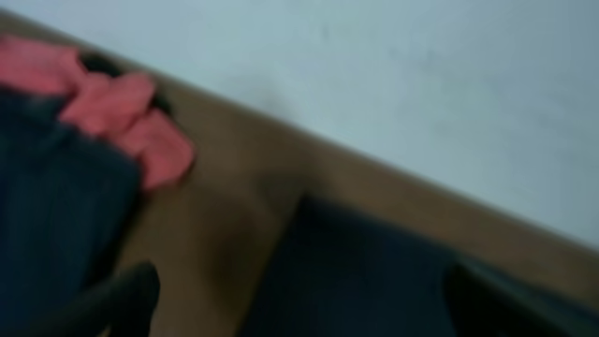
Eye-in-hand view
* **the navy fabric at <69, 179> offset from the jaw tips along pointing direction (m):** 0.127
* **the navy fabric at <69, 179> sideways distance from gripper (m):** left by 0.173
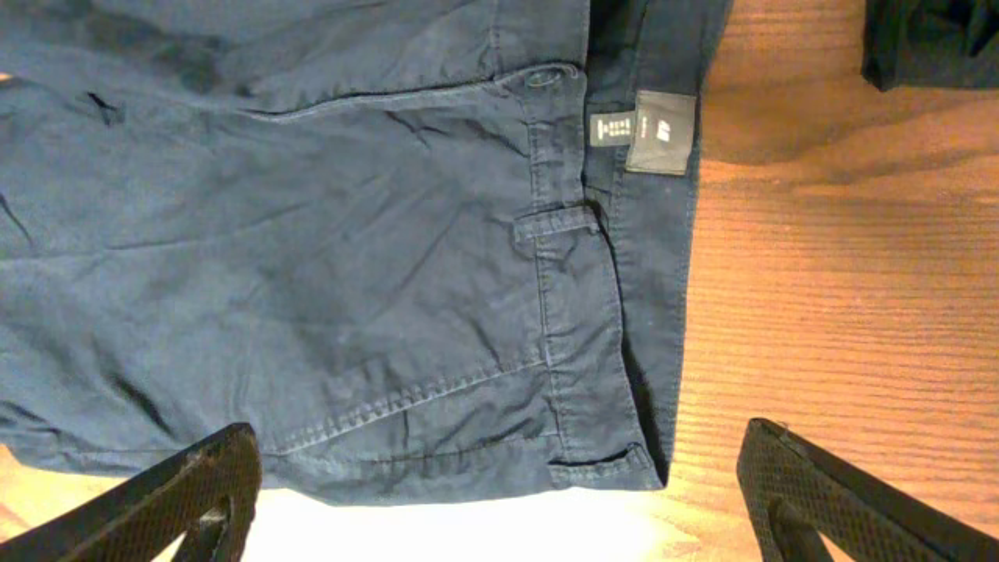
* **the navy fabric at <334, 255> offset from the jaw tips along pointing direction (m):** 0.202
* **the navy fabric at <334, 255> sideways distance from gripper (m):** left by 0.095
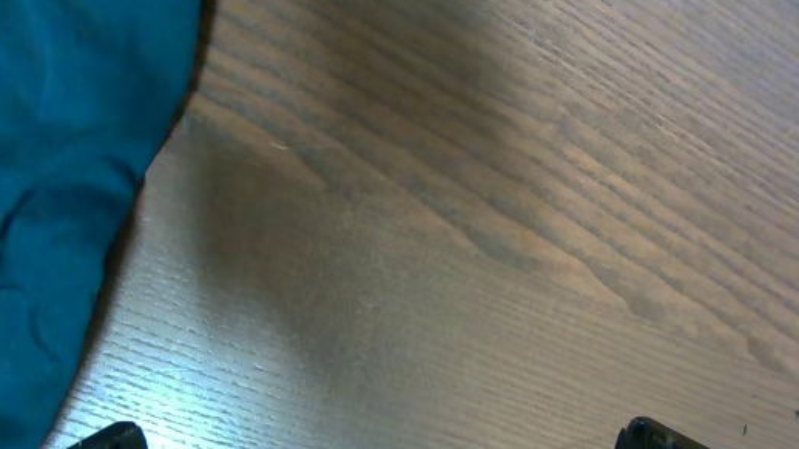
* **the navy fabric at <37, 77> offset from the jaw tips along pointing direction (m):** 0.103
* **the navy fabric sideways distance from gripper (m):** left by 0.113
